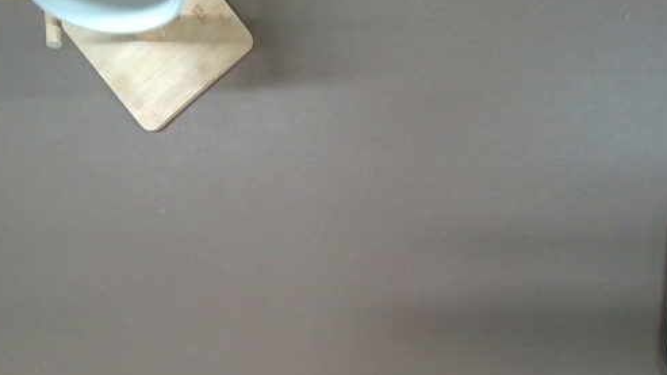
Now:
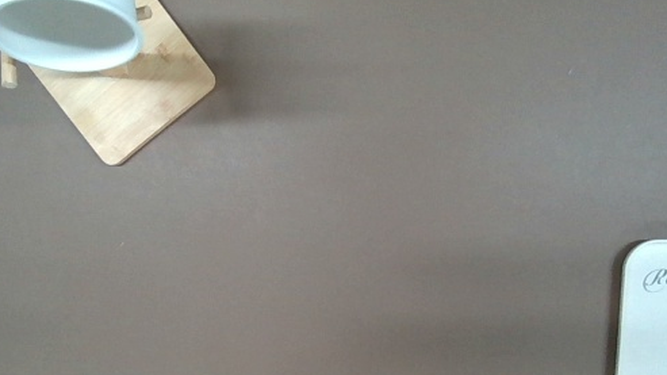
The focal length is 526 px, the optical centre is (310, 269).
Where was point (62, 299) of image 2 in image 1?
[107, 267]
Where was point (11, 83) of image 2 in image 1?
[56, 42]
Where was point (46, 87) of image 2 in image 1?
[85, 54]
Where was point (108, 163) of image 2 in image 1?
[147, 129]
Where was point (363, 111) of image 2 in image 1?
[404, 67]
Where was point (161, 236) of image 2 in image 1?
[201, 201]
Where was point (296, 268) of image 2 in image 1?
[338, 231]
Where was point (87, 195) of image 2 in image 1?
[127, 162]
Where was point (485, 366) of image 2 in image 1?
[531, 328]
